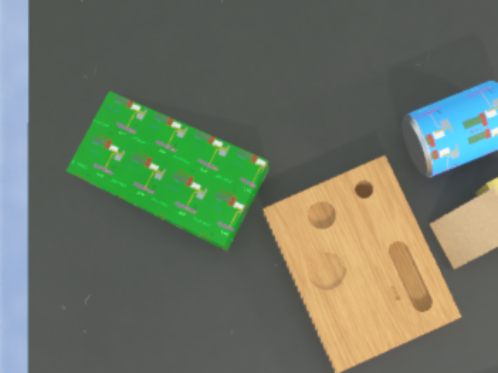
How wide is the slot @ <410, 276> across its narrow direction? 2.2 cm
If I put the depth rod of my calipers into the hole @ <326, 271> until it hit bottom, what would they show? 0.5 cm
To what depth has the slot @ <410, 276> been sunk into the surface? 1.4 cm
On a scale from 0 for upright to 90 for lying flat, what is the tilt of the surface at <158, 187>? 79 deg
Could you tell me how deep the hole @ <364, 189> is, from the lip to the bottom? 2.5 cm
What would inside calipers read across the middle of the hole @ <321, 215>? 3.1 cm
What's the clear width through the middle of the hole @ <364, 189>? 2.1 cm
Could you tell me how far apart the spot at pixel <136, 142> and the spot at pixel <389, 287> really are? 32.9 cm
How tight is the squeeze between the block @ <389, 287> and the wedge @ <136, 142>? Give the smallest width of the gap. 1.8 cm
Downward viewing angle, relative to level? 78 deg
